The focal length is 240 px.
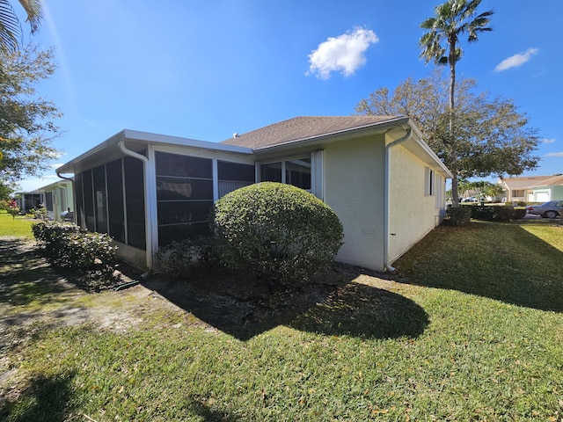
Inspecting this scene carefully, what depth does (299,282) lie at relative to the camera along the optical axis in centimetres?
439

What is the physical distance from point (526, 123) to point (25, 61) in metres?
28.2

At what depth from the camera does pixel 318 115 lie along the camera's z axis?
31.6 feet

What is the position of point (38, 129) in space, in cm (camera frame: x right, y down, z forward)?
(-1077, -360, 1056)

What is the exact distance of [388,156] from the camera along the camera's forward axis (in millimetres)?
5430

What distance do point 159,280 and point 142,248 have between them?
1.23 metres

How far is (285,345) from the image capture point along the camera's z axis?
2.88 metres

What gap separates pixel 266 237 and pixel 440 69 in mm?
21964

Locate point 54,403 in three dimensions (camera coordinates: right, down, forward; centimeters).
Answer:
(-196, 166, 206)

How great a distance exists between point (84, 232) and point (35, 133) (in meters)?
7.05

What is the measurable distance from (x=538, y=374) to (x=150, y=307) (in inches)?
196

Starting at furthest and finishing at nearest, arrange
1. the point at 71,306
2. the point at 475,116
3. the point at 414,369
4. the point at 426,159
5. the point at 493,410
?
the point at 475,116
the point at 426,159
the point at 71,306
the point at 414,369
the point at 493,410

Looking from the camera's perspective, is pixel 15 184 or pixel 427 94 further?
pixel 427 94

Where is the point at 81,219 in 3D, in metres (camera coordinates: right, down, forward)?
(-8.86, 0.37, 10.55)

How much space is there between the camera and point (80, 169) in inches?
374

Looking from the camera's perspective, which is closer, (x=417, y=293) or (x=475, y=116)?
(x=417, y=293)

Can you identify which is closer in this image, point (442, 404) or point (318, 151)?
point (442, 404)

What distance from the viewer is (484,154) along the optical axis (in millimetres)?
17266

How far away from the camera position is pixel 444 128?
16.9 m

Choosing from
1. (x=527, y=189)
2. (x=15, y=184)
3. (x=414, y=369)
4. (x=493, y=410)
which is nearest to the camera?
(x=493, y=410)

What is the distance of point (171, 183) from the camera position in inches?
226

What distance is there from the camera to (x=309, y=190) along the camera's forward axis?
21.6 ft

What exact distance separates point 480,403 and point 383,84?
21758 millimetres
